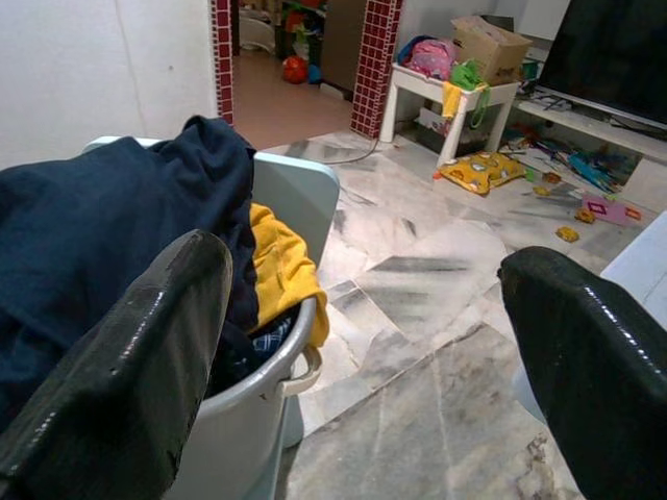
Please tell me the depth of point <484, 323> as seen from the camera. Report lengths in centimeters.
127.1 cm
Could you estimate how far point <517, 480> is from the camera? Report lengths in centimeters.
91.2 cm
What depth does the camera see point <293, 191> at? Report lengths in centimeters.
60.4 cm
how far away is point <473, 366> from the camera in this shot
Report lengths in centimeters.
114.2 cm
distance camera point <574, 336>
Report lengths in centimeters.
7.2 cm
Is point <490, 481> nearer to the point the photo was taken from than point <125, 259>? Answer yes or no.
no
